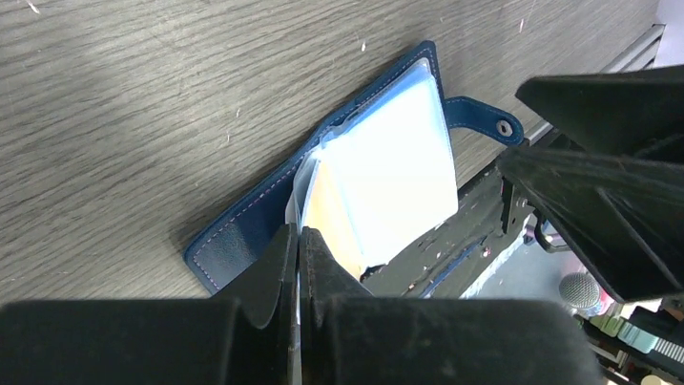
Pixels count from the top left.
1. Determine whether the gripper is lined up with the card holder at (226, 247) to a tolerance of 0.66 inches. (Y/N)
N
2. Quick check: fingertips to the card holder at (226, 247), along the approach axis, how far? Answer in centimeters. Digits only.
0.6
